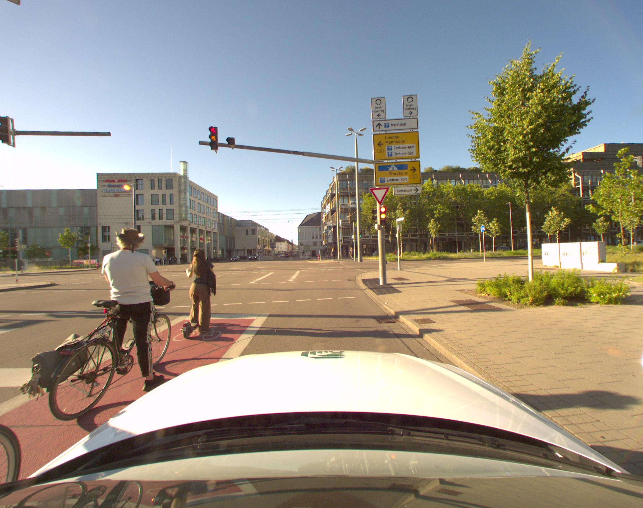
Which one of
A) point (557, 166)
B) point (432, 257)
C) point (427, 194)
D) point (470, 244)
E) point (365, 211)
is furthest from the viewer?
point (470, 244)

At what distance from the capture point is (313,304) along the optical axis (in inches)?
299

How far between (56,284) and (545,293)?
68.3 feet

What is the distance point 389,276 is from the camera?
46.8 ft

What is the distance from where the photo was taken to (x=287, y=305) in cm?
757

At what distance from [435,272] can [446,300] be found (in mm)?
8829

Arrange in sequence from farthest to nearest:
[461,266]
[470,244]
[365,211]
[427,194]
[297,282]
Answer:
[470,244], [427,194], [365,211], [461,266], [297,282]

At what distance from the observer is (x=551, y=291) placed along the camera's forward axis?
647 cm

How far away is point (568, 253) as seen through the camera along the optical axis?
14871mm

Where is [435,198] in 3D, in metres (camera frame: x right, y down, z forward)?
(25.33, -12.11, 58.92)

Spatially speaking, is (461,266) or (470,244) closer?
(461,266)

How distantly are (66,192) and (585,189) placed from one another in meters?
127

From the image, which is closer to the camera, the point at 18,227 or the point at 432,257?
the point at 432,257

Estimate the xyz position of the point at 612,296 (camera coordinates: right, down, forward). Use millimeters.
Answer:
(6364, 923, 5896)

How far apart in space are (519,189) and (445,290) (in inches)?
139

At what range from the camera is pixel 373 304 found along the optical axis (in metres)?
7.44

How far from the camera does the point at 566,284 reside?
6.42 metres

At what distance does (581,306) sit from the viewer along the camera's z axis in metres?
5.76

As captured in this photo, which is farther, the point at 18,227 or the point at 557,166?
the point at 18,227

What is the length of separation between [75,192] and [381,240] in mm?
71390

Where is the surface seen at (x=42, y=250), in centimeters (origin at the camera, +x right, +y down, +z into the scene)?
(-5813, -63, 5531)

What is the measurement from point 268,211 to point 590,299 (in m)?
31.4

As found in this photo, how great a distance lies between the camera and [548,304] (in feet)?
20.2
